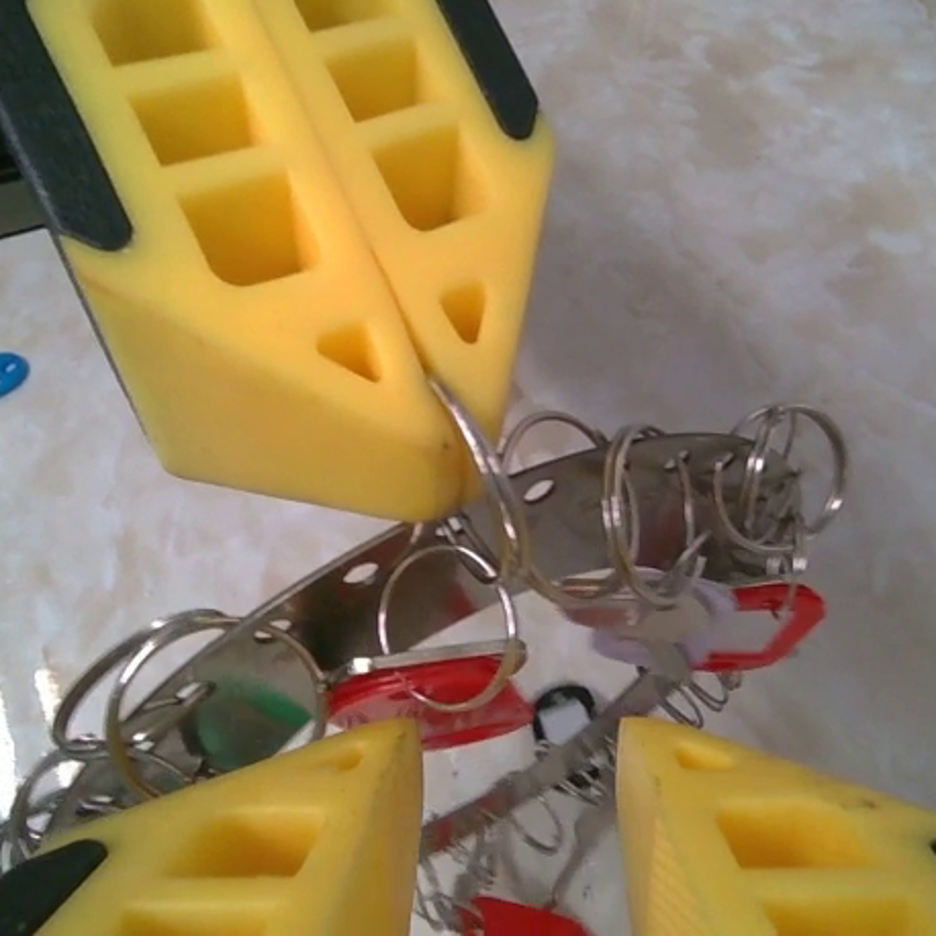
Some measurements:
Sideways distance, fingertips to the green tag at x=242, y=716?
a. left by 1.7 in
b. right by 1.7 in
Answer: a
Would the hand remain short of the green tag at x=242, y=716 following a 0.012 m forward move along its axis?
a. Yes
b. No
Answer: a
